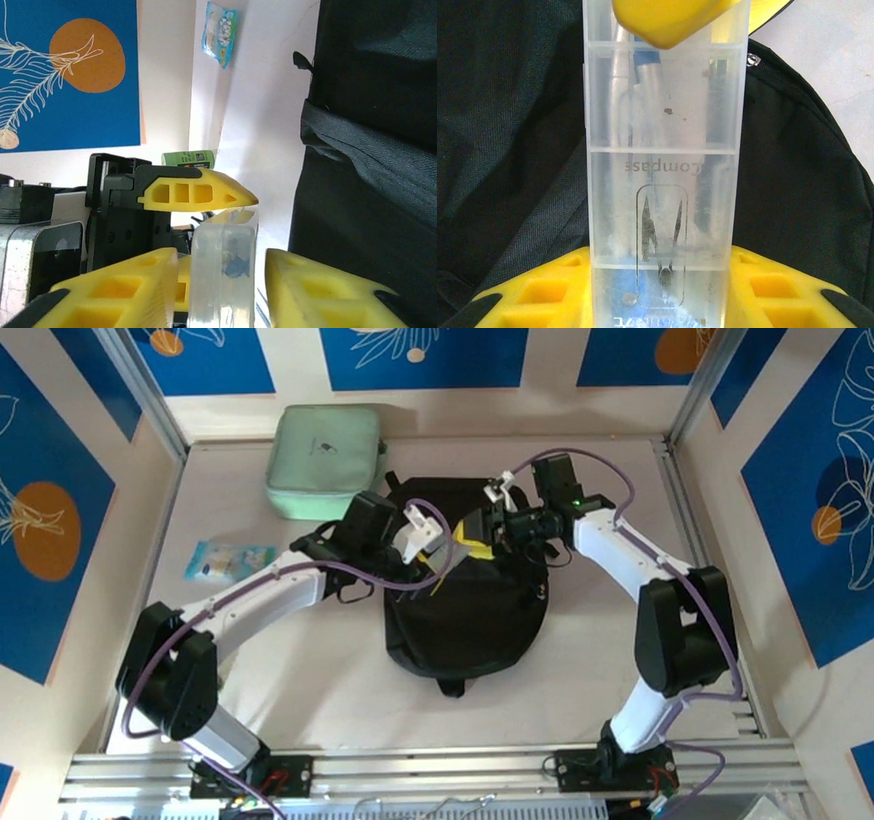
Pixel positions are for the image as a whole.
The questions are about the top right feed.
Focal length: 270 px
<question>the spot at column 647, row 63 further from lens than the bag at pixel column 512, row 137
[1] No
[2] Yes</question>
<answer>1</answer>
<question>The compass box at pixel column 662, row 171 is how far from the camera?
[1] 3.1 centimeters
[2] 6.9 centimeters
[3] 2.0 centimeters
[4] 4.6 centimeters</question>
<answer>2</answer>
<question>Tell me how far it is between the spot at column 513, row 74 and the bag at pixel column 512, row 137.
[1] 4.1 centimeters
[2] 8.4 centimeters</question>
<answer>1</answer>
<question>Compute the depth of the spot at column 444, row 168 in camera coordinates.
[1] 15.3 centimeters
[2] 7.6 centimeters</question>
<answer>1</answer>
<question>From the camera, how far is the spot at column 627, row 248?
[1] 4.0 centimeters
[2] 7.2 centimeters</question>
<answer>2</answer>
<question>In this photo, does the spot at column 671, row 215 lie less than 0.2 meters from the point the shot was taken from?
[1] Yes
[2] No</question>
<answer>1</answer>
